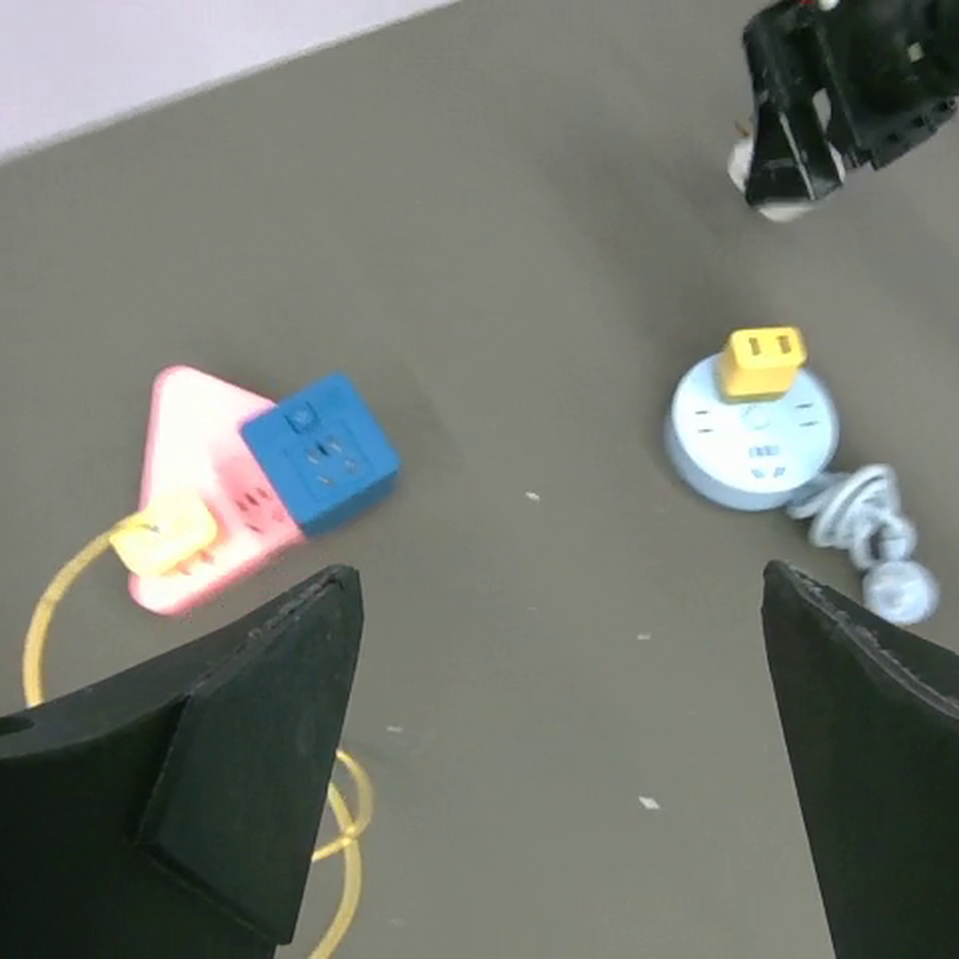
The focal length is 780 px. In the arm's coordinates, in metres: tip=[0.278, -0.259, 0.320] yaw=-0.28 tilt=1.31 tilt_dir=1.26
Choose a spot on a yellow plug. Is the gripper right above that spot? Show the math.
Yellow plug: at (172, 528)
Going straight down, the gripper lands at: (512, 750)
Offset right in the picture ≈ -0.167 m
Offset up in the picture ≈ 0.089 m
Picture right, in the arm's axes = (cos(yaw), sin(yaw)) = (cos(-0.28), sin(-0.28)) = (0.961, -0.276)
Picture up, in the arm's axes = (-sin(yaw), cos(yaw)) = (0.276, 0.961)
Move = offset right × picture right + offset up × picture up = -0.167 × (0.961, -0.276) + 0.089 × (0.276, 0.961) = (-0.136, 0.132) m
Target = tip + move = (0.278, -0.259) + (-0.136, 0.132) = (0.142, -0.127) m
Length of the move = √((-0.136)² + 0.132²) = 0.190 m
Lined up (within 0.02 m)? 0.190 ≥ 0.02, so no
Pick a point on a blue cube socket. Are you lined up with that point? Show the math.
Blue cube socket: at (328, 460)
Going straight down, the gripper lands at: (512, 750)
Offset right in the picture ≈ -0.096 m
Offset up in the picture ≈ 0.123 m
Picture right, in the arm's axes = (cos(yaw), sin(yaw)) = (cos(-0.28), sin(-0.28)) = (0.961, -0.276)
Picture up, in the arm's axes = (-sin(yaw), cos(yaw)) = (0.276, 0.961)
Move = offset right × picture right + offset up × picture up = -0.096 × (0.961, -0.276) + 0.123 × (0.276, 0.961) = (-0.058, 0.145) m
Target = tip + move = (0.278, -0.259) + (-0.058, 0.145) = (0.220, -0.114) m
Length of the move = √((-0.058)² + 0.145²) = 0.156 m
Lined up (within 0.02 m)? 0.156 ≥ 0.02, so no
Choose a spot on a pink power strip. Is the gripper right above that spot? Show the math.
Pink power strip: at (194, 450)
Going straight down, the gripper lands at: (512, 750)
Offset right in the picture ≈ -0.178 m
Offset up in the picture ≈ 0.146 m
Picture right, in the arm's axes = (cos(yaw), sin(yaw)) = (cos(-0.28), sin(-0.28)) = (0.961, -0.276)
Picture up, in the arm's axes = (-sin(yaw), cos(yaw)) = (0.276, 0.961)
Move = offset right × picture right + offset up × picture up = -0.178 × (0.961, -0.276) + 0.146 × (0.276, 0.961) = (-0.131, 0.189) m
Target = tip + move = (0.278, -0.259) + (-0.131, 0.189) = (0.147, -0.070) m
Length of the move = √((-0.131)² + 0.189²) = 0.230 m
Lined up (within 0.02 m)? 0.230 ≥ 0.02, so no
